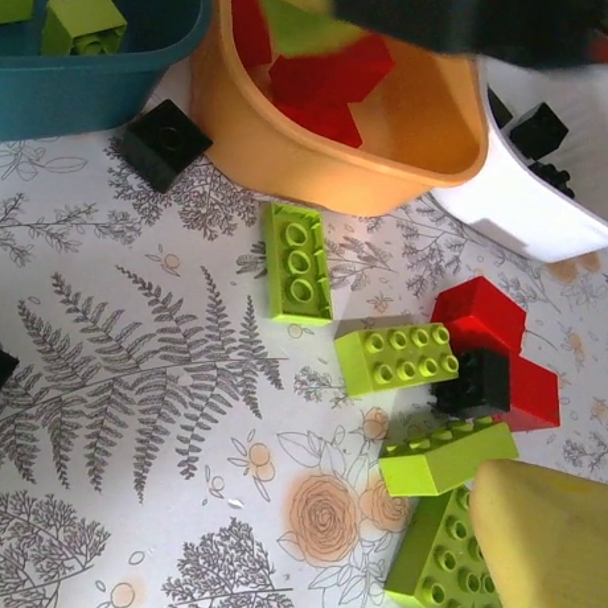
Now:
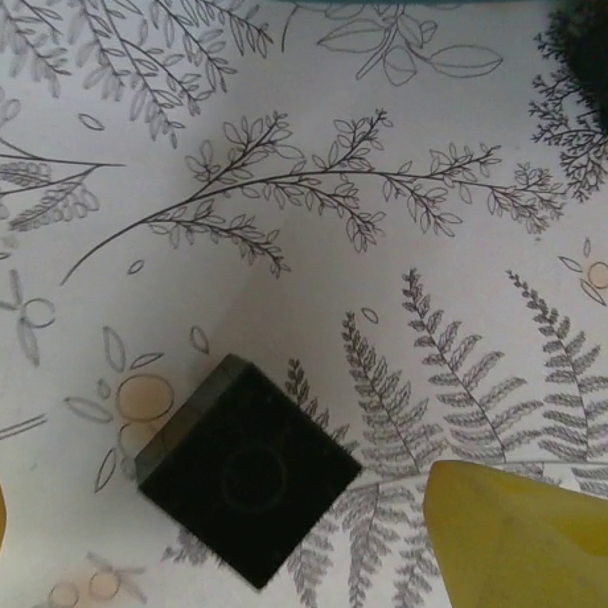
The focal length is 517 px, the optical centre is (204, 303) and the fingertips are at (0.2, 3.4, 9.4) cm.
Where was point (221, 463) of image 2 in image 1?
out of view
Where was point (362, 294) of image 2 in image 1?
[27, 289]
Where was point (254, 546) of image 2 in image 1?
out of view
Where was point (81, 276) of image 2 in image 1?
out of view
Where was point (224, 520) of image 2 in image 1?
out of view
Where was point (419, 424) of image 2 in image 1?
[79, 357]
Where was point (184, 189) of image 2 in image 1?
out of view
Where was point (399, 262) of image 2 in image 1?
[47, 269]
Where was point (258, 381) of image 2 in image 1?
out of view
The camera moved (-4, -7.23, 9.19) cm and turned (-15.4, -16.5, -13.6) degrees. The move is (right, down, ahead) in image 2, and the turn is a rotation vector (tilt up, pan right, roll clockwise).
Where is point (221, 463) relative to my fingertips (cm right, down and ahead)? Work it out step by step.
Same point in image 1: out of view, so can't triangulate
Estimated depth ≈ 9.7 cm
Right of the camera = (x − centre x) × depth ÷ focal length = (221 − 204) × 9.7 ÷ 517 = 0.3 cm
Down from the camera = (y − centre y) × depth ÷ focal length = (463 − 303) × 9.7 ÷ 517 = 3.0 cm
From the fingertips = (right, down, depth) − fingertips = (0.3, 3.0, 9.7) − (0.2, 3.4, 9.4) = (0.1, -0.4, 0.3) cm
Between the fingers? yes
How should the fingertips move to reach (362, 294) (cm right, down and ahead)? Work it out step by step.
Same point in image 1: (27, 289)
Lens distortion: small
With the camera's turn undone = (27, 289) rotated by (15.4, 16.5, 13.6) degrees = (202, 126)
Disparity in y = 126 − 294 = -168 px
Pixels from centre = 126 − 303 = -177 px
Depth = (focal length × move down − pixels from centre × move ahead) ÷ disparity = (517 × (-7.23) − (-177) × 9.19) ÷ (-168) = (-3737.91 − (-1626.63)) ÷ (-168) = -2111.28 ÷ (-168) = 12.6 cm
Right of the camera = (x − centre x) × depth ÷ focal length = (362 − 204) × 12.6 ÷ 517 = 3.9 cm
Down from the camera = (y − centre y) × depth ÷ focal length = (294 − 303) × 12.6 ÷ 517 = -0.2 cm
From the fingertips = (right, down, depth) − fingertips = (3.9, -0.2, 12.6) − (0.2, 3.4, 9.4) = (3.7, -3.6, 3.2) cm
Between the fingers? no
